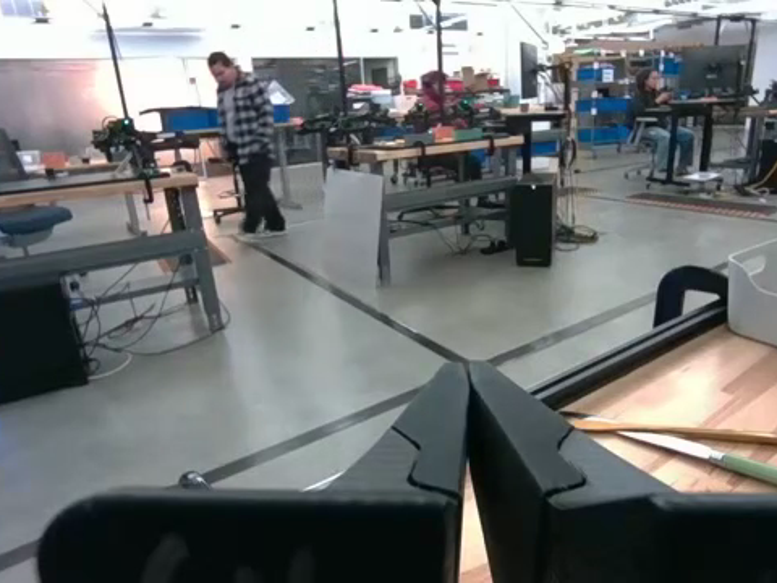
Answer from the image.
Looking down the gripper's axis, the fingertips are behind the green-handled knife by 195 millimetres.
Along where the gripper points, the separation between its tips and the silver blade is 239 millimetres.
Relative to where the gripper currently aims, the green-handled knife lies 223 millimetres right and 177 millimetres down.
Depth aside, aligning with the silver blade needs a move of 176 millimetres right and 184 millimetres down.
